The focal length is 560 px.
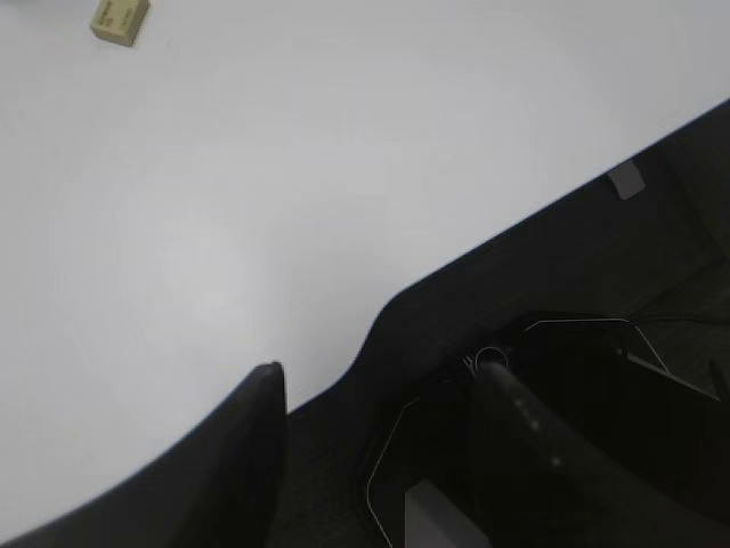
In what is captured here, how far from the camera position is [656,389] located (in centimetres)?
58.2

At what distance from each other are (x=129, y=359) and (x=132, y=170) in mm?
102

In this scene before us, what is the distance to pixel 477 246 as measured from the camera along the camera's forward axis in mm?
315

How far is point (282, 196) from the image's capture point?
313 mm

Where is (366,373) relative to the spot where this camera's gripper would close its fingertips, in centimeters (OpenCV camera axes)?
(0.2, 17.3, 83.1)

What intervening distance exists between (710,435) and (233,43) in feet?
1.59

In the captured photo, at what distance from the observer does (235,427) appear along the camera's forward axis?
0.09 meters

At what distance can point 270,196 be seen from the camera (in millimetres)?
312

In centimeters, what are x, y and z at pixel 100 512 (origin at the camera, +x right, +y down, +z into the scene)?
(-3.2, 3.1, 6.8)

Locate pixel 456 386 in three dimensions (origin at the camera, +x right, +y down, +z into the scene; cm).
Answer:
(14.9, 21.4, 90.2)

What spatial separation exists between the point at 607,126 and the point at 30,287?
33.3cm

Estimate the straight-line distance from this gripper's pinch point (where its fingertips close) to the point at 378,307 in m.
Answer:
0.18

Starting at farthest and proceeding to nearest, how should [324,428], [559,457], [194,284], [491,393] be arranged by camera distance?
[324,428], [194,284], [491,393], [559,457]

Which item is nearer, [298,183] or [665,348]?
[298,183]

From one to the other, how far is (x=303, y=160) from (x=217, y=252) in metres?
0.07

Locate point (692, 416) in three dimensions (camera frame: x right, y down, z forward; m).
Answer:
(0.299, 0.148, 0.515)

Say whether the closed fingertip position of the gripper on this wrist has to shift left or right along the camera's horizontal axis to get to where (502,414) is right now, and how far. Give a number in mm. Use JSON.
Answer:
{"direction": "right", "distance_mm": 21}

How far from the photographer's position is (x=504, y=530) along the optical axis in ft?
0.31

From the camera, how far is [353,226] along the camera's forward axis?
0.31m

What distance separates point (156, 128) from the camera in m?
0.32

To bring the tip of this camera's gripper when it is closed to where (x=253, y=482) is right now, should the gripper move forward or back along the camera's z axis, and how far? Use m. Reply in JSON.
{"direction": "back", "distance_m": 0.026}

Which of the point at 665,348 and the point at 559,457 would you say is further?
the point at 665,348

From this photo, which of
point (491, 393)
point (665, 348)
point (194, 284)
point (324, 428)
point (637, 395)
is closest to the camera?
point (491, 393)

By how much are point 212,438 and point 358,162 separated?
248 mm

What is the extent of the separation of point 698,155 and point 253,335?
1.10 m

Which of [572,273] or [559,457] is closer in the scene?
[559,457]

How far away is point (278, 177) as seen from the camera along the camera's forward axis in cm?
31.5
